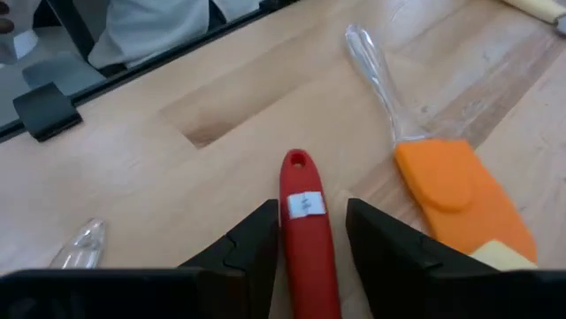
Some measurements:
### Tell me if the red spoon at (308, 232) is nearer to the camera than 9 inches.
Yep

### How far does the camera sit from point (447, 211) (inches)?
4.1 inches

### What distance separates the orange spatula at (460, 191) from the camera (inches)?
4.3 inches

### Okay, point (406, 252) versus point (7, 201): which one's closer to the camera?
Point (406, 252)

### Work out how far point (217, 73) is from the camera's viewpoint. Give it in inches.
7.3 inches

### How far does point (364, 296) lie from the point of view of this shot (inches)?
3.7 inches

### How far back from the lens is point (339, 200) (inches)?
4.6 inches

